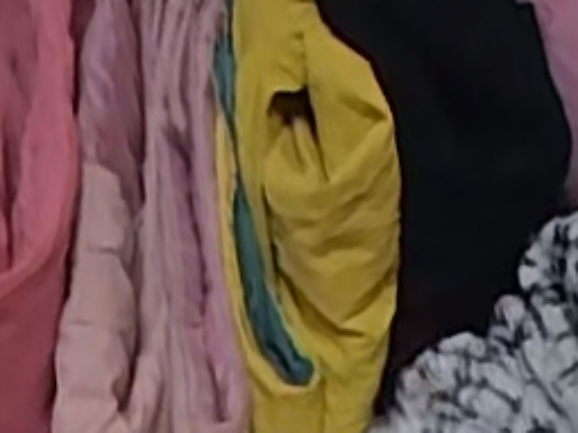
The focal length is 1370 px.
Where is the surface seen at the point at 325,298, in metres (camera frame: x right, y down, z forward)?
(0.013, 0.030, 0.505)

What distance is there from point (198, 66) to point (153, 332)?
13.0cm

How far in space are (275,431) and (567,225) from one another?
6.80 inches

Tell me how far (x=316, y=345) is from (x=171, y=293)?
0.062 meters

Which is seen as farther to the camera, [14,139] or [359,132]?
[14,139]

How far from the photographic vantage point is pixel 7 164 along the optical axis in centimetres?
54.3

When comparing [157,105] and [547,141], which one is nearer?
[547,141]

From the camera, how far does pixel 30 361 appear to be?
19.86 inches

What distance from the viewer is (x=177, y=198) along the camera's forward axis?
567 mm

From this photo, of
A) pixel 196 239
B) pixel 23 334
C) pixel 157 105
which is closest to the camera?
pixel 23 334

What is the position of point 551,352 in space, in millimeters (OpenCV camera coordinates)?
(78, 40, 409)

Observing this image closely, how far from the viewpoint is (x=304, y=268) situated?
50.3 cm

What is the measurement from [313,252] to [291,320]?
5.7 centimetres

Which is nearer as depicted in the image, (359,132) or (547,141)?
(359,132)

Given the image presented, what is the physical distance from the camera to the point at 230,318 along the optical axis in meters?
0.531

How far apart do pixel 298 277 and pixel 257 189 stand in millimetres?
44

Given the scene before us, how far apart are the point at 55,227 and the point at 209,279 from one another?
0.066 meters

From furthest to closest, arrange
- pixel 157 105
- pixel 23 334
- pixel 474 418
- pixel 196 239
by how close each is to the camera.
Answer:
pixel 157 105 → pixel 196 239 → pixel 23 334 → pixel 474 418

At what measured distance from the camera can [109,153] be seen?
1.850ft

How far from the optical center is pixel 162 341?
537mm

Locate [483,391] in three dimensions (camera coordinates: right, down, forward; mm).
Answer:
(58, 52, 408)

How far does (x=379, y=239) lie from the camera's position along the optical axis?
1.624 ft

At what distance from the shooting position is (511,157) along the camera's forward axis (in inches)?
22.02
